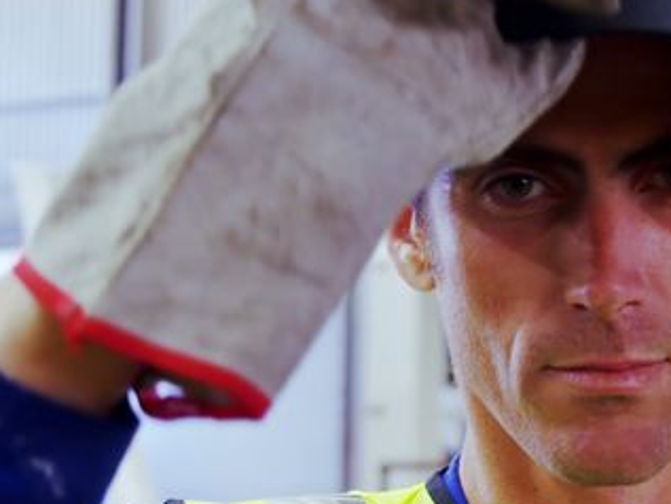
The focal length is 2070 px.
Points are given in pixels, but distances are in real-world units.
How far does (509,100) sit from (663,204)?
460 millimetres

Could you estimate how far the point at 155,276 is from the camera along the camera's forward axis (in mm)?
1041

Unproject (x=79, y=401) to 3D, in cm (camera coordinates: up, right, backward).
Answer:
(-8, -13, -107)

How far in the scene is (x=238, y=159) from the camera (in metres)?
1.06

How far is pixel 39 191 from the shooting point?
12578 mm

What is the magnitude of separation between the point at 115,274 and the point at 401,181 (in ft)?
0.54

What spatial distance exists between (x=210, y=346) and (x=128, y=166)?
4.0 inches

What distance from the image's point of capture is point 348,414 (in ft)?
51.7

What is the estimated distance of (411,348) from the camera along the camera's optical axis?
44.3ft

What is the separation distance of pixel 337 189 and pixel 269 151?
0.04 meters

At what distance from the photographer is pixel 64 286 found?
1.05 metres

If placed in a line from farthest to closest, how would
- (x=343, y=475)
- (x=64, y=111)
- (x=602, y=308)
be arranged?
(x=64, y=111), (x=343, y=475), (x=602, y=308)

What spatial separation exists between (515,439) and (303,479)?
14.5 metres

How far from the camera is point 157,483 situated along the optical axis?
17.4 metres

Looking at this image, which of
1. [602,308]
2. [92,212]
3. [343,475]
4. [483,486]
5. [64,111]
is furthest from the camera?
[64,111]

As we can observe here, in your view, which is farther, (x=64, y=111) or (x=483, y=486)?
(x=64, y=111)

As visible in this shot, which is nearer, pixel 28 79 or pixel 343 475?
pixel 343 475

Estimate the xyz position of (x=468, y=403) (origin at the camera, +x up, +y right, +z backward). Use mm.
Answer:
(-129, 113, -1771)

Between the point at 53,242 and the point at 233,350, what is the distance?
4.1 inches

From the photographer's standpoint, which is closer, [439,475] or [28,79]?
[439,475]

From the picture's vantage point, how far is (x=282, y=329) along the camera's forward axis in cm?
108

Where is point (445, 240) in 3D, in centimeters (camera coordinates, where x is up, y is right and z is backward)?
(1, 9, -162)

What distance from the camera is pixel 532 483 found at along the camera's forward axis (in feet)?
5.90
